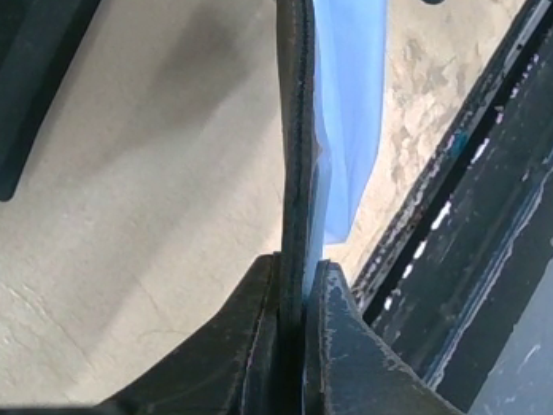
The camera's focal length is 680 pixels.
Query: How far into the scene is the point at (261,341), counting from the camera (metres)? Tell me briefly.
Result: Approximately 0.10m.
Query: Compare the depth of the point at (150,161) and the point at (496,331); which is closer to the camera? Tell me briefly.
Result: The point at (150,161), it seems.
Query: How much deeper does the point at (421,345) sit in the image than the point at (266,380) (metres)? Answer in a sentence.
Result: Depth difference is 0.30m.
